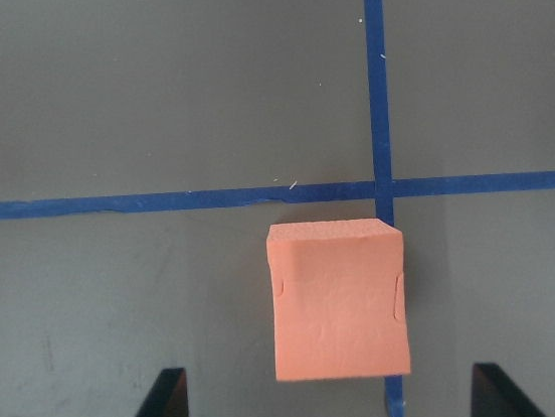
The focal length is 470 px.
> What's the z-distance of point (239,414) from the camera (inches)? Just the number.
10.5
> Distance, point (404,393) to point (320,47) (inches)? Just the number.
7.8
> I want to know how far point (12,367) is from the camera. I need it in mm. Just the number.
267
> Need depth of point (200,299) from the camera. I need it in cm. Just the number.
26.1
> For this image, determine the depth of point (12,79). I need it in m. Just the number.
0.254
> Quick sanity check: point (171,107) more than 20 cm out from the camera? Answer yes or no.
Yes.
